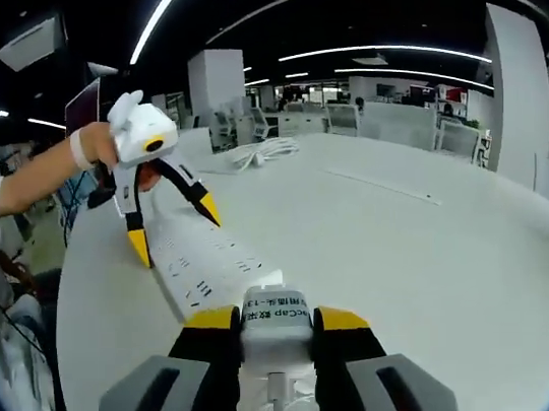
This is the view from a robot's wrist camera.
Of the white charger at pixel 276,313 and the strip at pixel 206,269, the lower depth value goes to the white charger.
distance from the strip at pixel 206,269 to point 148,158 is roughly 16 centimeters
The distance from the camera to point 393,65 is 374 centimeters.
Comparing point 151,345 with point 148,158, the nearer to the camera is point 151,345.
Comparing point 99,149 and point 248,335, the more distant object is point 99,149.
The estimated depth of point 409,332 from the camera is 13 centimeters.
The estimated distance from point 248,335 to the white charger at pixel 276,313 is 2 centimeters.
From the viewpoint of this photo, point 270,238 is 27 centimeters away.
